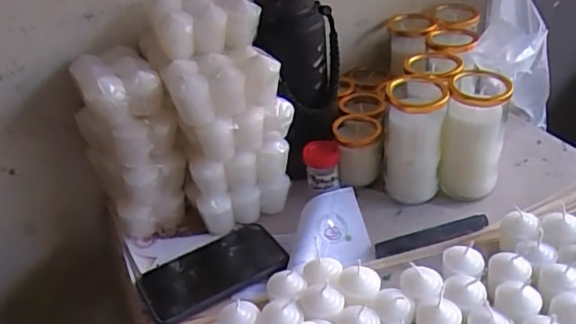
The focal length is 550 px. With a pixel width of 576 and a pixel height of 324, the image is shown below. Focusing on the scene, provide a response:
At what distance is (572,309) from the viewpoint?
0.48m

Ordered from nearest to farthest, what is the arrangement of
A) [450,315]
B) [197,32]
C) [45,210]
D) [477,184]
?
1. [450,315]
2. [197,32]
3. [477,184]
4. [45,210]

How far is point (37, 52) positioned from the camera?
2.015 ft

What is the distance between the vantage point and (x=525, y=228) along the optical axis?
569 millimetres

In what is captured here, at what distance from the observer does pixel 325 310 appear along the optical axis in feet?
1.63

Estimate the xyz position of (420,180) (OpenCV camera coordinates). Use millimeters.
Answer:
(158, 21, 650)

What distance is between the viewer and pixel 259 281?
588mm

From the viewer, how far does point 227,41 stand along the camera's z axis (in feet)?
1.98

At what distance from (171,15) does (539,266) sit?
1.512 ft

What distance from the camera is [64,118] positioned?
664 millimetres

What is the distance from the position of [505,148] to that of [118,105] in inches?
20.37

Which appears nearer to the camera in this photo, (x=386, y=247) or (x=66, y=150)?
(x=386, y=247)

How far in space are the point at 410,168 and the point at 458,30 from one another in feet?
0.90

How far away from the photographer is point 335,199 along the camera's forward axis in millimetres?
626

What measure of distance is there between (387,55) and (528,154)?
0.843ft

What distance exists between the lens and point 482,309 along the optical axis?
0.49 metres

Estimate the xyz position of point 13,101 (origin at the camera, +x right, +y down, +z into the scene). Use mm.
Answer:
(-315, -70, 629)

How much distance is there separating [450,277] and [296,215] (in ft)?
0.68

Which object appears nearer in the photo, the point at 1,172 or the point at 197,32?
the point at 197,32

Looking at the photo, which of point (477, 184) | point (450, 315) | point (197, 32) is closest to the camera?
point (450, 315)

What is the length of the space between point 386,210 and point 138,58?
34.0 centimetres

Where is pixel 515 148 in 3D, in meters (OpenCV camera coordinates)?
(0.316, -0.018, 0.760)

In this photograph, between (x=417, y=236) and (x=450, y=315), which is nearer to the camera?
(x=450, y=315)
